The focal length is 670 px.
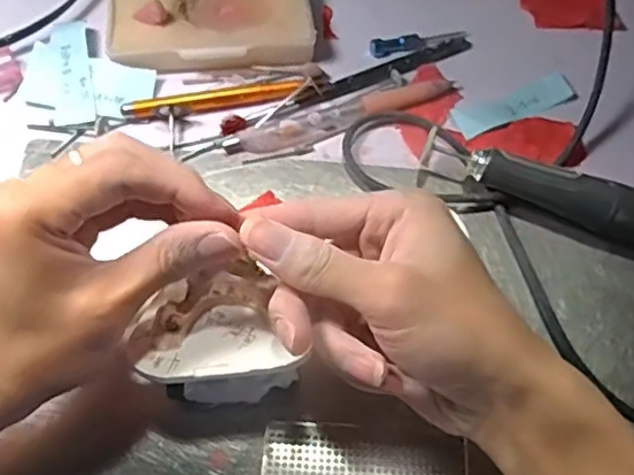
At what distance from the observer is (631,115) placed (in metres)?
0.41

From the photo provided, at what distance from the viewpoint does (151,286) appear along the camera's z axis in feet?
0.84

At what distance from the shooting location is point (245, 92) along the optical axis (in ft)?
1.31

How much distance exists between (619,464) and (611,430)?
0.042 feet

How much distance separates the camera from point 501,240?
0.37 meters

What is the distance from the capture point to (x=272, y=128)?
15.23 inches

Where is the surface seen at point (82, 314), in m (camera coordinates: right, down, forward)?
(-0.088, 0.029, 0.247)

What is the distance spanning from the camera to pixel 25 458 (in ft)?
1.07

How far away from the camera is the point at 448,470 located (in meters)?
0.32

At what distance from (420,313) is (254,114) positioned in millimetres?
200

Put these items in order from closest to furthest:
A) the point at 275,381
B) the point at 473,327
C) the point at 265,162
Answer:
the point at 473,327, the point at 275,381, the point at 265,162

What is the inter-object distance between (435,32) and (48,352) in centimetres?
30.4

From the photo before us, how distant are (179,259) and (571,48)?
0.29 m

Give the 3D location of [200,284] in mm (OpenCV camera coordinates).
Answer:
(-54, 22, 307)

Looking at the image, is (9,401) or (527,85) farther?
(527,85)

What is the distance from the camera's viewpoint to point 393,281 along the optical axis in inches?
9.55

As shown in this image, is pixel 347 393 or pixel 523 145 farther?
pixel 523 145

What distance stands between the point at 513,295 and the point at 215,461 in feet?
0.58

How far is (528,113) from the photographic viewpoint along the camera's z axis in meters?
0.41

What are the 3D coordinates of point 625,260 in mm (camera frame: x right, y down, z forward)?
(169, 13, 368)

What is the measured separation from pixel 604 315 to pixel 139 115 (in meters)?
0.28

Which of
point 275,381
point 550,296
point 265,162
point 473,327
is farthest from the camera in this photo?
point 265,162

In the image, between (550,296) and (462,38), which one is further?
(462,38)
